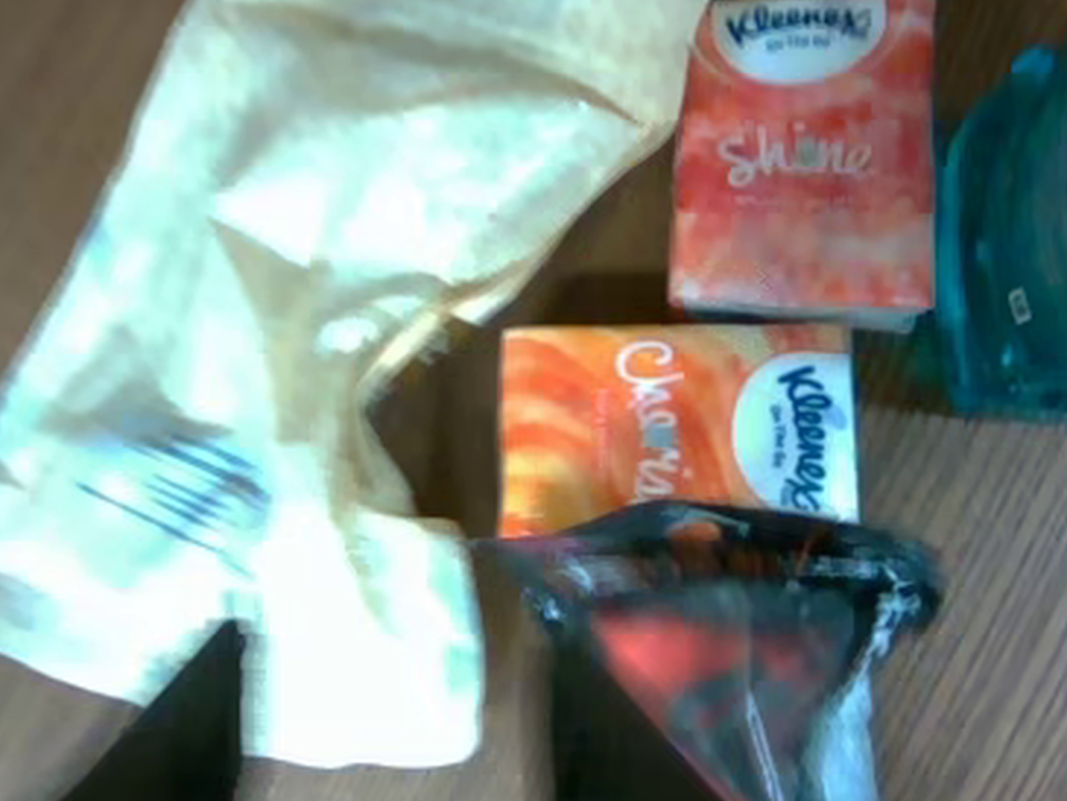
(1) What's the orange packet at <653, 410>'s width (centimeters)? Return JSON.
Solution: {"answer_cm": 3.7}
(2) Along whichever side is longest, how long is the orange packet at <653, 410> (centimeters)? Return JSON.
Solution: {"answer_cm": 7.3}
(3) What depth would a depth sensor at the camera report for the orange packet at <653, 410> (centimeters)? Return JSON.
Solution: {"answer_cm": 20.5}
